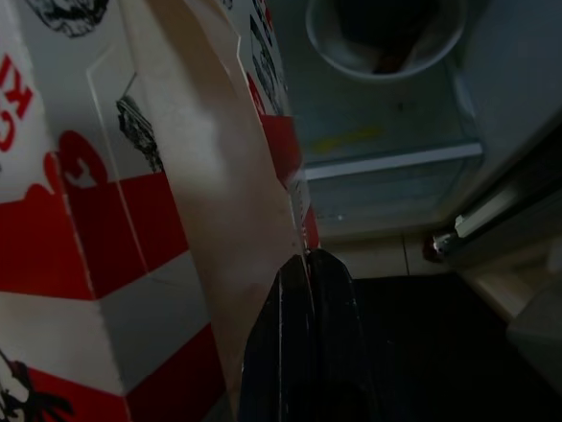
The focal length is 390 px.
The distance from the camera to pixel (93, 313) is 0.077 m.
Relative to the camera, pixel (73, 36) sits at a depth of 0.078 m.
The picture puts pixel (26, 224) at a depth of 0.079 m.
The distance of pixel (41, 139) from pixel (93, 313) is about 0.035 m.
